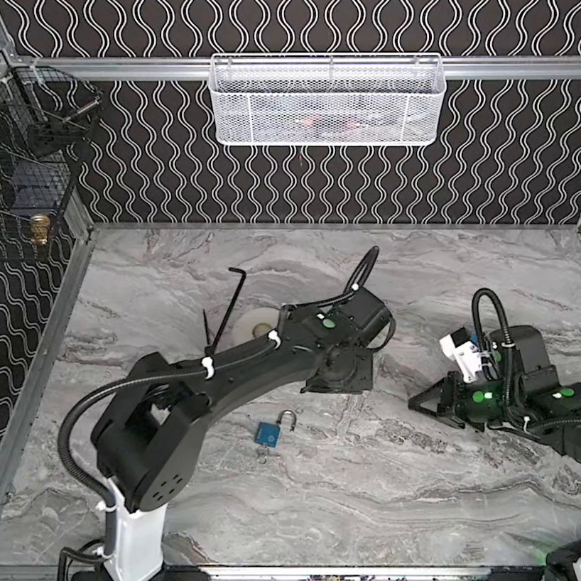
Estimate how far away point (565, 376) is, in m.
0.991
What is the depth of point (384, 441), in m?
0.911
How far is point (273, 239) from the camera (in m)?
1.200
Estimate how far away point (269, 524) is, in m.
0.827
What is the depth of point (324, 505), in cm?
84.3
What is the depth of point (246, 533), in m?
0.819
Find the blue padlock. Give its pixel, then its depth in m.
(266, 433), 0.909 m
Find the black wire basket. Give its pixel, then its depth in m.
(12, 184), 0.925 m
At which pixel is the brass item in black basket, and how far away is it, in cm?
(37, 221), 82.4 cm
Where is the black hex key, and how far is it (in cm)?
(235, 295), 109.8 cm
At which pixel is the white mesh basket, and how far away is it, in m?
(372, 106), 0.958 m
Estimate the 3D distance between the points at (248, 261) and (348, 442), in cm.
45.0
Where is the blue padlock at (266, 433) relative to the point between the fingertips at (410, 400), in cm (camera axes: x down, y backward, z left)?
7.3, -7.7, 23.1
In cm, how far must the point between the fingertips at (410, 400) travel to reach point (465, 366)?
10.9
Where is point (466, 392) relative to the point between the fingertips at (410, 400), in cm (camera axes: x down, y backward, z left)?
-3.1, 8.7, -6.2
